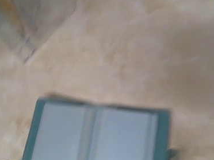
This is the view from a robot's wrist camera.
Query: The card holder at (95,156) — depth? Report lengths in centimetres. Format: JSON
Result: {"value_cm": 24.1}
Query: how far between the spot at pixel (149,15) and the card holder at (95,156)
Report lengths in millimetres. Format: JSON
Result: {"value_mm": 181}
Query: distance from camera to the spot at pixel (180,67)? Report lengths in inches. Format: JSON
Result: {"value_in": 9.8}
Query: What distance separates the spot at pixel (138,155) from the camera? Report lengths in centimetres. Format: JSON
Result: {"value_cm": 22.7}
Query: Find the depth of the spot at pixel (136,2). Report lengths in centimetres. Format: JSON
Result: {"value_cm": 29.3}
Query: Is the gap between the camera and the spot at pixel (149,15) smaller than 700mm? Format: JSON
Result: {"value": true}
